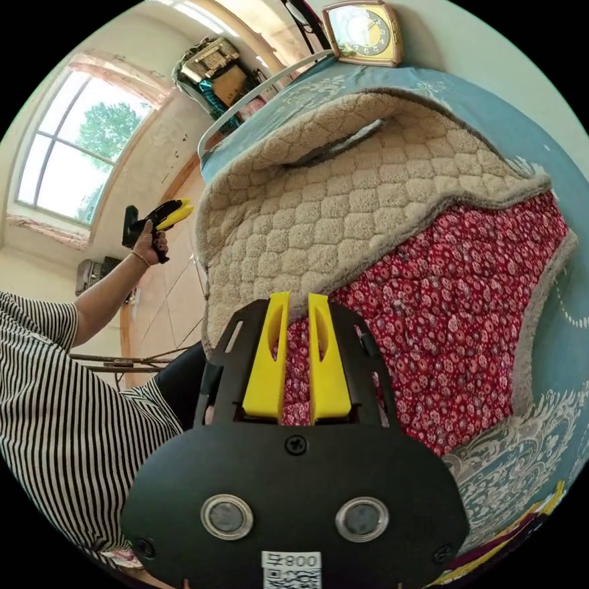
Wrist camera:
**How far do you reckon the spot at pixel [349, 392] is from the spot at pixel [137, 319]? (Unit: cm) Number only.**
312.5

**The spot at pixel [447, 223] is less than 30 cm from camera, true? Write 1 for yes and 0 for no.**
1

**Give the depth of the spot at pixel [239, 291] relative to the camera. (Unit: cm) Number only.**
34.8

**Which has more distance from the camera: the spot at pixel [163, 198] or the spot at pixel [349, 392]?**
spot at pixel [163, 198]

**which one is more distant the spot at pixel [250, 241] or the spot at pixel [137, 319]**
spot at pixel [137, 319]

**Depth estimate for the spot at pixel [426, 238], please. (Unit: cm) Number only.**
19.9

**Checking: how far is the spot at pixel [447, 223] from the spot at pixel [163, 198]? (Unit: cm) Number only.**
317.5

